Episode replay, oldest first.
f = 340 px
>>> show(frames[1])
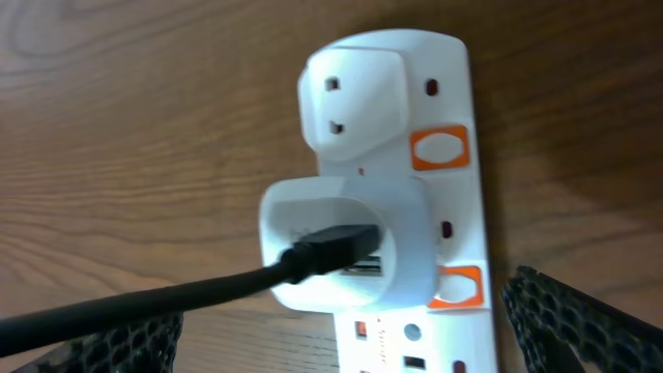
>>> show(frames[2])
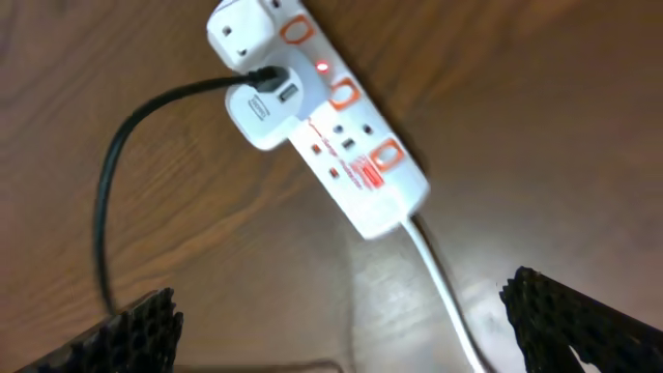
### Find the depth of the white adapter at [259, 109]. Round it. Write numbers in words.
nine inches

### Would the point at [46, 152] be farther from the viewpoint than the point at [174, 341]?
yes

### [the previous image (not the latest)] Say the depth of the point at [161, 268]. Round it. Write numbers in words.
ten inches

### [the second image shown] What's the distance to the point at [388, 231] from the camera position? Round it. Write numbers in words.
eleven inches

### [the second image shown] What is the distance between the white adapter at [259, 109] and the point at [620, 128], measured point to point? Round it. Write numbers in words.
ten inches

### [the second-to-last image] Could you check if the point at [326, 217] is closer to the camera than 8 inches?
yes

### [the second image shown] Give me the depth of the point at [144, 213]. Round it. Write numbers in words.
thirteen inches

